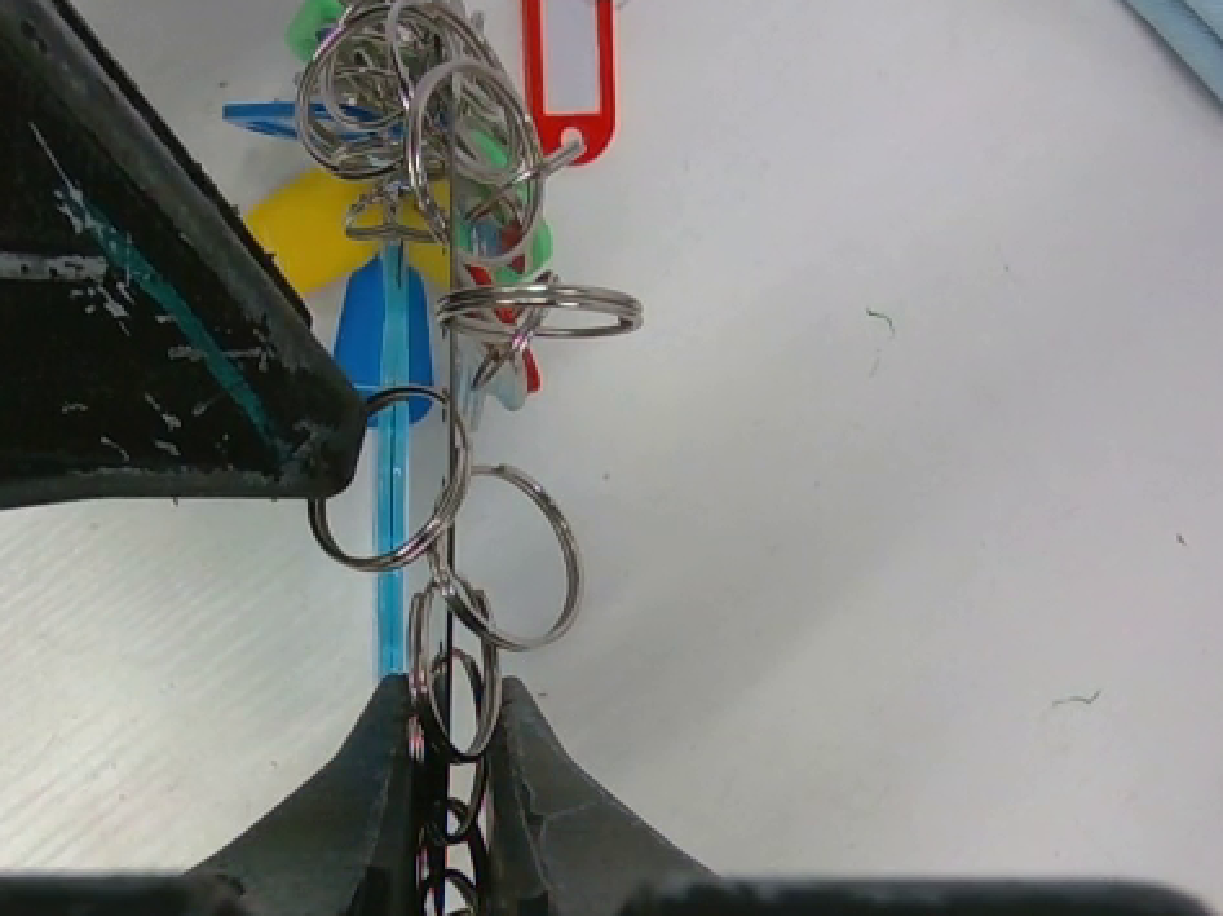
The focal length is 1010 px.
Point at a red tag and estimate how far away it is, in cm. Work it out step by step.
Position in the image: (564, 19)
Edges: (526, 59), (614, 59)
Size in pixels = 614 - 526 = 88 px
Real size ≈ 2.2 cm
Depth = focal length * real size / size in pixels = 1010 * 2.2 / 88 = 25.2 cm
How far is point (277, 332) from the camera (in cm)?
10.2
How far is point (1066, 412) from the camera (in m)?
0.29
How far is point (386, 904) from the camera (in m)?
0.08
